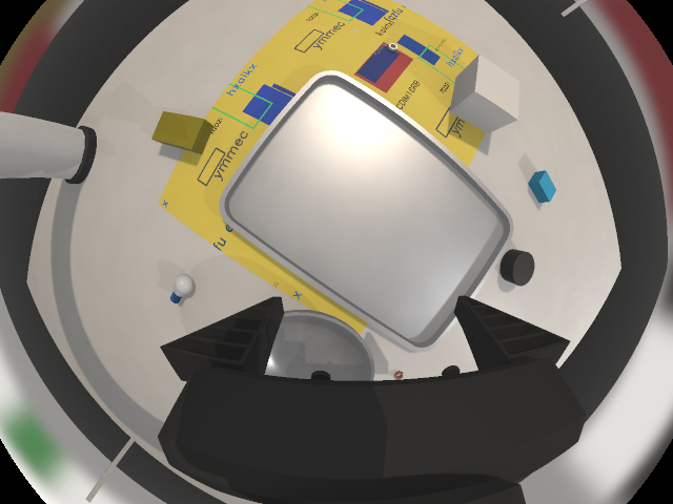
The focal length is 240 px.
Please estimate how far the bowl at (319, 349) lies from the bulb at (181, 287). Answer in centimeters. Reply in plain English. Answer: From the bowl at (319, 349) to the bulb at (181, 287) it is 15.9cm.
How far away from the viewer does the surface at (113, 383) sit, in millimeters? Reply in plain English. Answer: The distance from the camera to the surface at (113, 383) is 252mm.
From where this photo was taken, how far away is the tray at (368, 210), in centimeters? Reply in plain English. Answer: The distance from the camera to the tray at (368, 210) is 22.2cm.
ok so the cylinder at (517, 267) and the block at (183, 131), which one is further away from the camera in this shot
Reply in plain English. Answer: Depth comparison of the cylinder at (517, 267) and the block at (183, 131): the farther is the cylinder.
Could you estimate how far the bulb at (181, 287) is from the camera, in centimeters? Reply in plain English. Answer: The bulb at (181, 287) sits 20.9cm from the camera.
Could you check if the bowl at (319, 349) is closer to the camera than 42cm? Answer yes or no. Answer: yes
